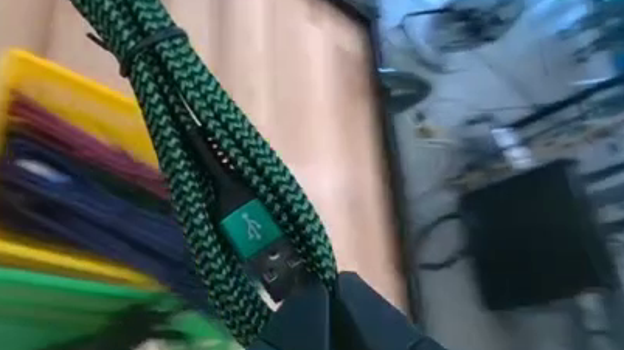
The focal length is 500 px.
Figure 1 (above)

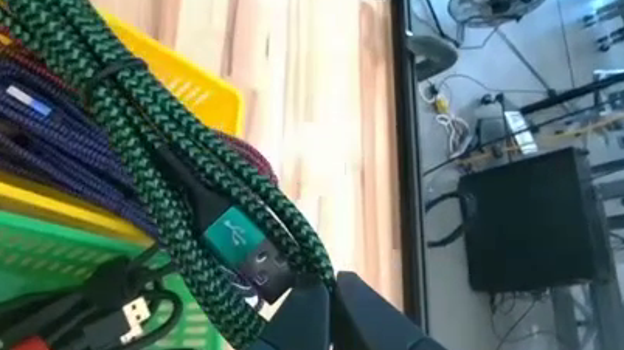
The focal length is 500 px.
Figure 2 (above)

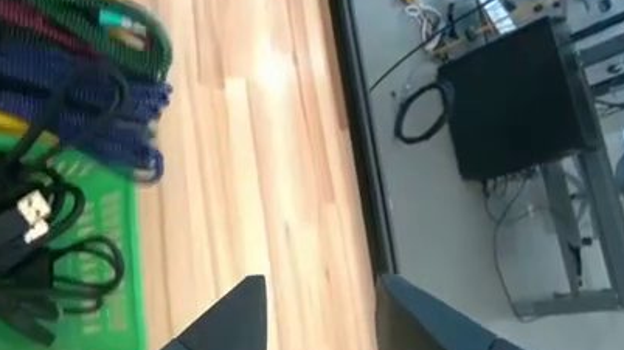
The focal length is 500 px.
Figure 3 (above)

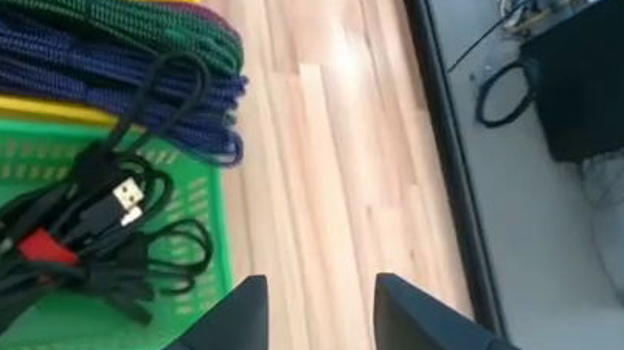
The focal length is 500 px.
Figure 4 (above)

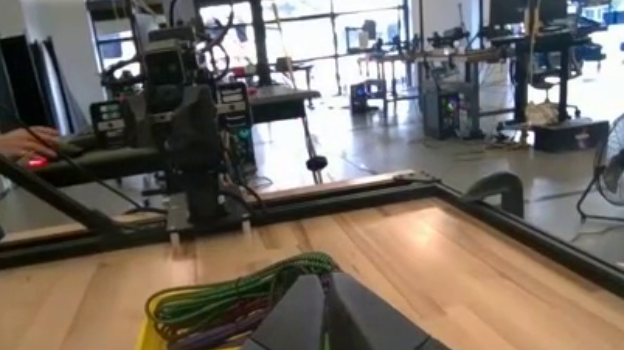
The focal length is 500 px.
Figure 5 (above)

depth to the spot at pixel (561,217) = 113 inches
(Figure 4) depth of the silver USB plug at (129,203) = 10 inches
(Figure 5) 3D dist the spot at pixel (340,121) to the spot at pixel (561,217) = 111 inches
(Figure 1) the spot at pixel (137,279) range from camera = 10 inches
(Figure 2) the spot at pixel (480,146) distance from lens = 113 inches
